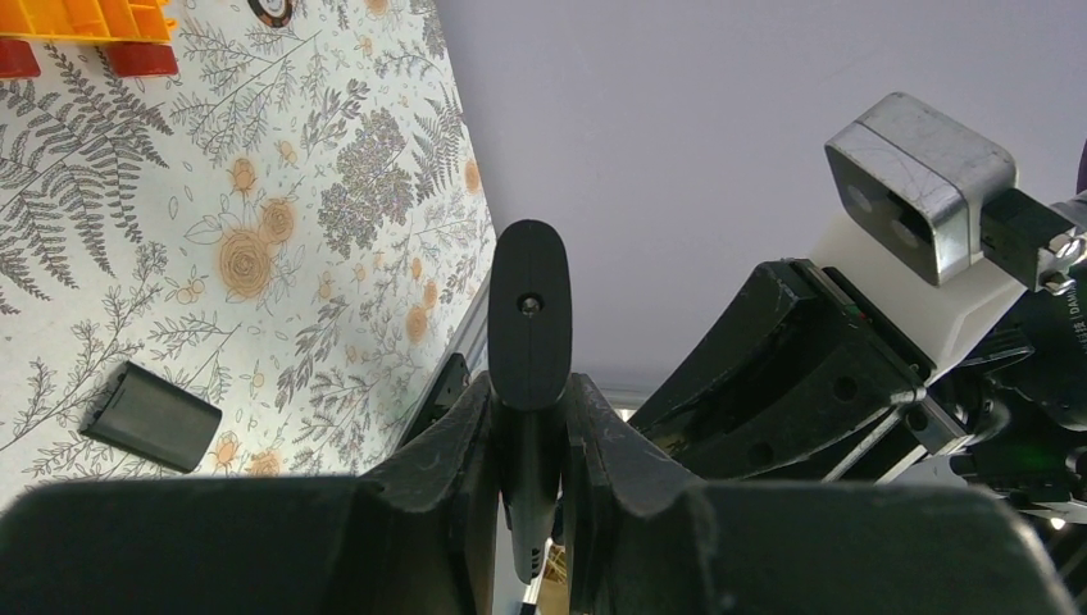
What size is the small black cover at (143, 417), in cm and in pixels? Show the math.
Physical size ~ 5.8 cm
Edge pixels: (109, 399), (206, 450)
Size in pixels = sqrt((206 - 109)**2 + (450 - 399)**2) = 110 px
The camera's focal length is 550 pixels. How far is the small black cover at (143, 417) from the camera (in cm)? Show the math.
Distance from the camera = focal length * physical size / size in pixels = 550 * 5.8 / 110 = 29.0 cm
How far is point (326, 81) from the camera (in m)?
0.421
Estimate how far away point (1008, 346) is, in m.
0.195
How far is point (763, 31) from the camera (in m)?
0.548
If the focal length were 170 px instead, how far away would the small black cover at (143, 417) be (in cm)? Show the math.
Distance from the camera = focal length * physical size / size in pixels = 170 * 5.8 / 110 = 9.0 cm
